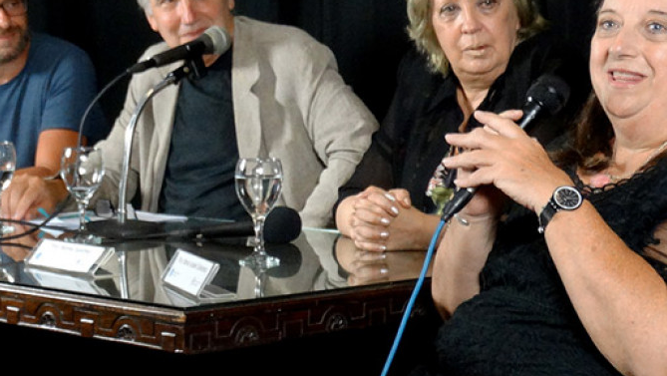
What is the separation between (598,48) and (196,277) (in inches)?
25.3

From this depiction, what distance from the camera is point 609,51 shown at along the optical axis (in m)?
1.73

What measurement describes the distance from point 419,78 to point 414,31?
10 centimetres

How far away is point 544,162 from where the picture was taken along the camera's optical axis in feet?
5.10

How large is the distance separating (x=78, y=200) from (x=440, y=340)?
0.97 meters

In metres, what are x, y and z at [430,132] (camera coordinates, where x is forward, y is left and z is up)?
(2.66, -0.21, 0.12)

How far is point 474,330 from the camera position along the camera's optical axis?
64.1 inches

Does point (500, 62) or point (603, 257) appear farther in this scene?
point (500, 62)

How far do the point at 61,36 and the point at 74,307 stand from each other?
8.79ft

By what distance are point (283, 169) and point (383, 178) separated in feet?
1.28

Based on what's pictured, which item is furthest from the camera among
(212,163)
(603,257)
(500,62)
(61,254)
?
(212,163)

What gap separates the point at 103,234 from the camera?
228 centimetres

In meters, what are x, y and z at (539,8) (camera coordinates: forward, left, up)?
(2.76, -0.45, 0.39)

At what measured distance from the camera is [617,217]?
1.62 metres

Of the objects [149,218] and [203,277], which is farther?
[149,218]

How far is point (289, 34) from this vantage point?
9.99ft

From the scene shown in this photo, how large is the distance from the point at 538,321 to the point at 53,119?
204 centimetres

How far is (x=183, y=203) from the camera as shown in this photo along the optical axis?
3124 mm

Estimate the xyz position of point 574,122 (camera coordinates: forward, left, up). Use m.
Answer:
(1.97, -0.38, 0.10)

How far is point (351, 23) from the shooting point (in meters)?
3.28

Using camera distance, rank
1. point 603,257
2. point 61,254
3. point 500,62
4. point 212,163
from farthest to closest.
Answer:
point 212,163, point 500,62, point 61,254, point 603,257

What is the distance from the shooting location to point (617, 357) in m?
1.47

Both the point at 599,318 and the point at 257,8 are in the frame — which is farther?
the point at 257,8
